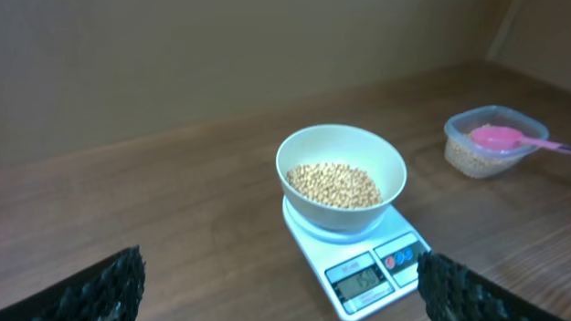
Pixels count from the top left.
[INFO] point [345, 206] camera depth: 0.379 m
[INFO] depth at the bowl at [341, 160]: 0.465 m
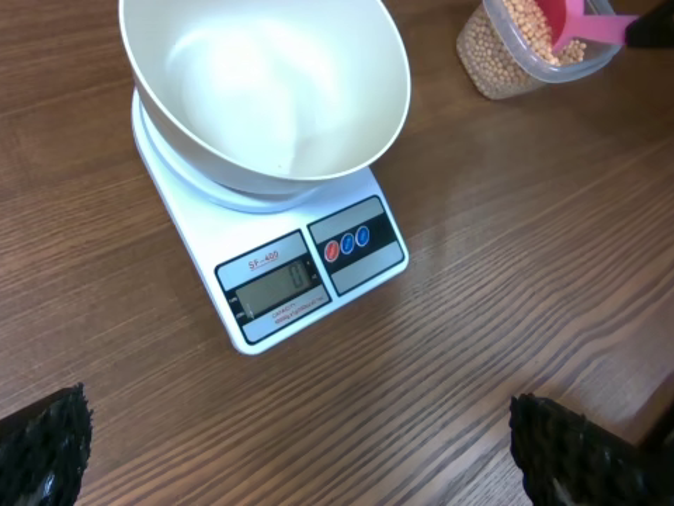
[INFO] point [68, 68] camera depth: 0.295 m
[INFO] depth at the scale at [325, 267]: 0.318 m
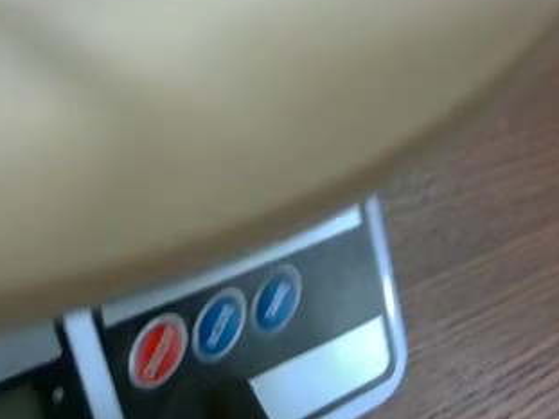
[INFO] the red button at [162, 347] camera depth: 0.118 m
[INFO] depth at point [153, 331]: 0.116 m
